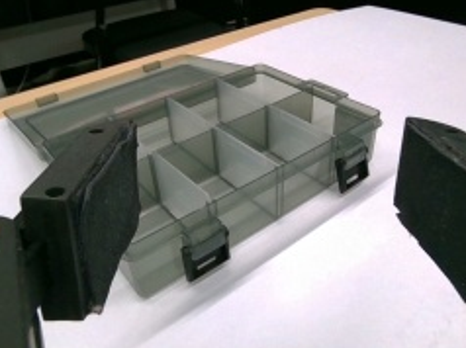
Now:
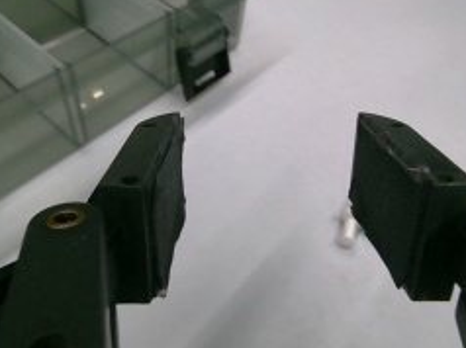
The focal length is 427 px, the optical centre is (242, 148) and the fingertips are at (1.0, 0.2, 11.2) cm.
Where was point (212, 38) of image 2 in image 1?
[357, 152]
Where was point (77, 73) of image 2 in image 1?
[285, 170]
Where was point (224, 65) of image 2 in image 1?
[364, 171]
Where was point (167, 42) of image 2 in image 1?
[330, 155]
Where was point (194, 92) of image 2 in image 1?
[346, 188]
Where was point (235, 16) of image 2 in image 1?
[370, 140]
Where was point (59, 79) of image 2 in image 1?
[276, 173]
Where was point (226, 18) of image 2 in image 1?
[365, 141]
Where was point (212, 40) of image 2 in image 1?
[357, 154]
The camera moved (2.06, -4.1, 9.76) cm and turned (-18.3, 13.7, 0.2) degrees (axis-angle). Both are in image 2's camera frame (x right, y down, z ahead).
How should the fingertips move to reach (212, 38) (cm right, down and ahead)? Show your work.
Same point in image 1: (357, 152)
Lens distortion: small
Corrected for the turn = (357, 152) rotated by (18.3, -13.7, -0.2) degrees = (254, 13)
Parallax in x = 254 - 212 = 42 px
Pixels from centre = 254 - 242 = 12 px
Depth = (focal length * move right - pixels from centre * move ahead) / parallax = (427 * 2.06 - 12 * 9.76) / 42 = (879.62 - 117.12) / 42 = 762.5 / 42 = 18.2 cm
Right of the camera = (x - centre x) * depth / focal length = (212 - 242) * 18.2 / 427 = -1.3 cm
Down from the camera = (y - centre y) * depth / focal length = (38 - 148) * 18.2 / 427 = -4.7 cm
From the fingertips = (right, down, depth) - fingertips = (-1.3, -4.7, 18.2) - (1.0, 0.2, 11.2) = (-2.3, -4.9, 7.0) cm
Between the fingers? no
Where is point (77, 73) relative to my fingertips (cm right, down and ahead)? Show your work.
Same point in image 1: (285, 170)
Lens distortion: small
Corrected for the turn = (285, 170) rotated by (18.3, -13.7, -0.2) degrees = (181, 30)
Parallax in x = 181 - 77 = 104 px
Pixels from centre = 181 - 242 = -61 px
Depth = (focal length * move right - pixels from centre * move ahead) / parallax = (427 * 2.06 - (-61) * 9.76) / 104 = (879.62 - (-595.36)) / 104 = 1474.98 / 104 = 14.2 cm
Right of the camera = (x - centre x) * depth / focal length = (77 - 242) * 14.2 / 427 = -5.5 cm
Down from the camera = (y - centre y) * depth / focal length = (73 - 148) * 14.2 / 427 = -2.5 cm
From the fingertips = (right, down, depth) - fingertips = (-5.5, -2.5, 14.2) - (1.0, 0.2, 11.2) = (-6.5, -2.7, 3.0) cm
Between the fingers? no
